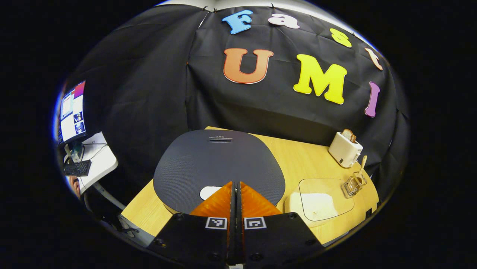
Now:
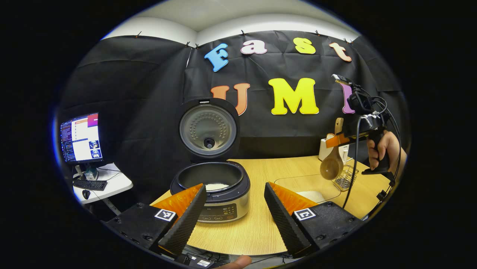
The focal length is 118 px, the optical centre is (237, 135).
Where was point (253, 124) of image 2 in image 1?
[270, 96]
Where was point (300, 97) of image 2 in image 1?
[329, 82]
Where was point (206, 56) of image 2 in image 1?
[224, 19]
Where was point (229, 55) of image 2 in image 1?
[253, 21]
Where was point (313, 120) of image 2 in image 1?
[335, 110]
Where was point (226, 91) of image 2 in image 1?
[243, 54]
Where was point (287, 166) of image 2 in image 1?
[297, 152]
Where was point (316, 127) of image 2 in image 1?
[336, 119]
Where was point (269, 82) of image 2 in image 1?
[298, 56]
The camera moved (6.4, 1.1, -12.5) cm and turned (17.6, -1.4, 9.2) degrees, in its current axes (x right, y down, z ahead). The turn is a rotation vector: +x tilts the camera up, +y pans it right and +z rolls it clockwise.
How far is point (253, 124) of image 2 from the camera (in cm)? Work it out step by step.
In image 1: (270, 96)
Lens distortion: too large to triangulate
Depth by eye ≈ 79.8 cm
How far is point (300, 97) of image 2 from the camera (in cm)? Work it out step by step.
In image 1: (329, 82)
Lens distortion: too large to triangulate
Depth by eye ≈ 65.4 cm
